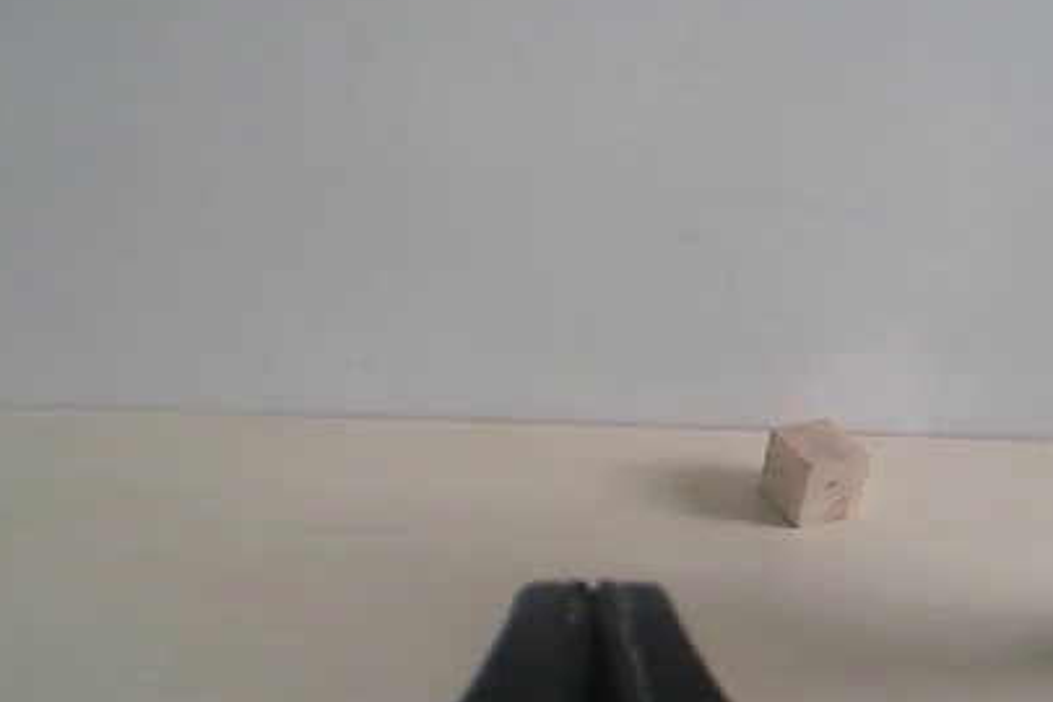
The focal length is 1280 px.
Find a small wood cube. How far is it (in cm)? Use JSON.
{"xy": [812, 461], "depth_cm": 66.7}
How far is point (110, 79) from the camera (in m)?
0.625
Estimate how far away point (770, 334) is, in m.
0.736
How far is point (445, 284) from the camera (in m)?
0.700
